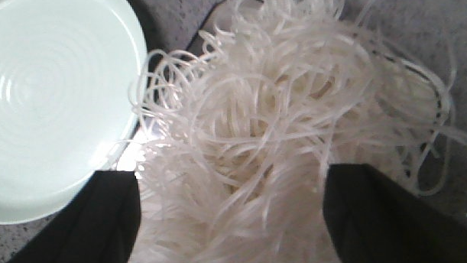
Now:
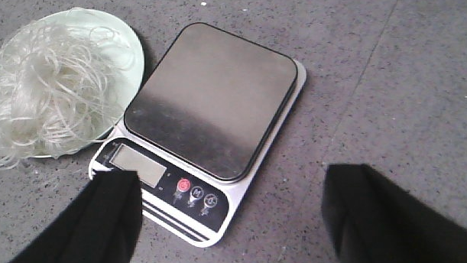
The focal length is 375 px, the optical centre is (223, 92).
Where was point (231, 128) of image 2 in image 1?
hidden
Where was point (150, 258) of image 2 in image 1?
out of view
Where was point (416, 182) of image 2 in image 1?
out of view
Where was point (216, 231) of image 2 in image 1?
out of view
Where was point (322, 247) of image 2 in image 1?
out of view
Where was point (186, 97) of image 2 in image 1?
hidden
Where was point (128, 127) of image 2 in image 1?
hidden
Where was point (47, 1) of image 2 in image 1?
out of view
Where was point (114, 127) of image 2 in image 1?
hidden
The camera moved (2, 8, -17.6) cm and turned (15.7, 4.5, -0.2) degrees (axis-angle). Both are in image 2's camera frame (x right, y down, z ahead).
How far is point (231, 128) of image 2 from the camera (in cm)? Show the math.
In image 1: hidden, so can't triangulate
Estimated depth ≈ 35.1 cm
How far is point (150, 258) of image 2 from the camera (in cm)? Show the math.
In image 1: out of view, so can't triangulate
Estimated depth ≈ 34.1 cm
